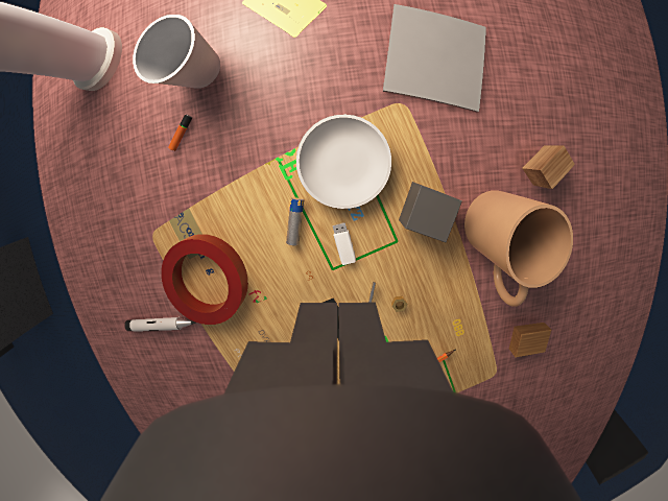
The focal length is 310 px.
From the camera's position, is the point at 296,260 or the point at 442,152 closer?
the point at 442,152

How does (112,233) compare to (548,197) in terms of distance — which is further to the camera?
(112,233)

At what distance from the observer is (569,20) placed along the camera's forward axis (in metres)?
0.24

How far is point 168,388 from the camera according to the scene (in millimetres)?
429

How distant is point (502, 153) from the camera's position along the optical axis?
30.2 centimetres

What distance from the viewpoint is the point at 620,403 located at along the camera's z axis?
1417 mm

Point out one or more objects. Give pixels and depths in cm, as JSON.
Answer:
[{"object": "battery", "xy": [294, 221], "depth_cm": 32.3}, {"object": "cube", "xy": [429, 212], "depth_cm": 28.3}, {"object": "nut", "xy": [399, 307], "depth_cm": 35.8}, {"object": "bowl", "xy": [343, 161], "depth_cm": 31.2}, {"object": "plug", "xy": [343, 243], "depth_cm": 33.2}, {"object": "mug", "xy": [529, 242], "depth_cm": 29.4}]

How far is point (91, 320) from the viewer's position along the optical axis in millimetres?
403

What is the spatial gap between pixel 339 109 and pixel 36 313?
2.15m

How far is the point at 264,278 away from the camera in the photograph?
1.179ft

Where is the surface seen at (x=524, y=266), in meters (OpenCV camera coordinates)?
(0.195, 0.017, 0.276)

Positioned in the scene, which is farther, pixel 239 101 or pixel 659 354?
pixel 659 354

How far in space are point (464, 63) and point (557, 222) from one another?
0.19 meters

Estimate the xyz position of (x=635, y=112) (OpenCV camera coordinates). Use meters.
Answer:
(0.434, -0.201, 0.262)

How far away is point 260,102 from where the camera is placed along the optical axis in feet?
0.99

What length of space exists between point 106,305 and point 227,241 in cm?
25.3

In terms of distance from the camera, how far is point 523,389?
396 mm

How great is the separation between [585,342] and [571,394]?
0.12m
